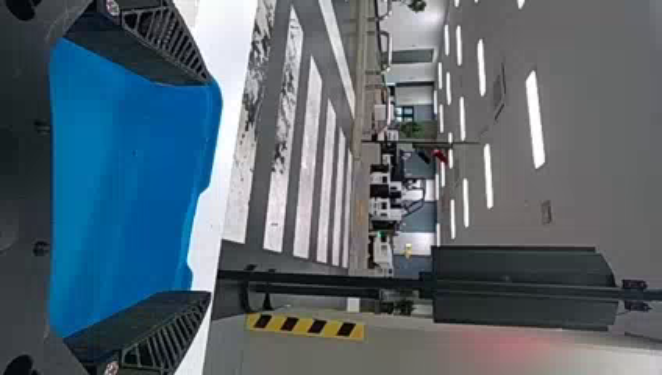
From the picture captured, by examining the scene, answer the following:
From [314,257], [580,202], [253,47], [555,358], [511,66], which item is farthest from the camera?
[511,66]

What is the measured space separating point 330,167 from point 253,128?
2361 millimetres

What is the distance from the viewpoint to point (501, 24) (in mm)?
5088

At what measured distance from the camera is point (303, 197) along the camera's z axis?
3.490 metres

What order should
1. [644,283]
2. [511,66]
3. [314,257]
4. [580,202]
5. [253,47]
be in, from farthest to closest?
1. [511,66]
2. [314,257]
3. [580,202]
4. [253,47]
5. [644,283]

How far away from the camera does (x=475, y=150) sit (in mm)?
5839

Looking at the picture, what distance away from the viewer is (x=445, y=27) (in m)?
6.684

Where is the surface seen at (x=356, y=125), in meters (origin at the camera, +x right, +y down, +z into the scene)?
(0.393, -1.131, 6.359)

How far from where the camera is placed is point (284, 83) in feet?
9.658

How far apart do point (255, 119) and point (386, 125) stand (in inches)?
181.98

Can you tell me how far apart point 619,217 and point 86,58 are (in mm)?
3440

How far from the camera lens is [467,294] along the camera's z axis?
1.398m

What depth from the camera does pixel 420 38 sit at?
6.864 meters

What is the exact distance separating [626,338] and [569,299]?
131.5 cm

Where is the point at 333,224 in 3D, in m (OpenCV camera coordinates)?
(-0.034, 0.543, 4.848)

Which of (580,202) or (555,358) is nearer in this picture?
(555,358)

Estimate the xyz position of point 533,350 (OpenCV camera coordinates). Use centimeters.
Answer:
(108.6, 90.7, 184.7)

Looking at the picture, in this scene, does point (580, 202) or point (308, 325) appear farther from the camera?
point (580, 202)

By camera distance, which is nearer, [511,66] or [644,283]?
[644,283]

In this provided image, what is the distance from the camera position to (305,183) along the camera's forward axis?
3530mm

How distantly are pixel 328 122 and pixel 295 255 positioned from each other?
80.85 inches

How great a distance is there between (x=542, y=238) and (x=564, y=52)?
198.7cm

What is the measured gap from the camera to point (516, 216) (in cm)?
439.8
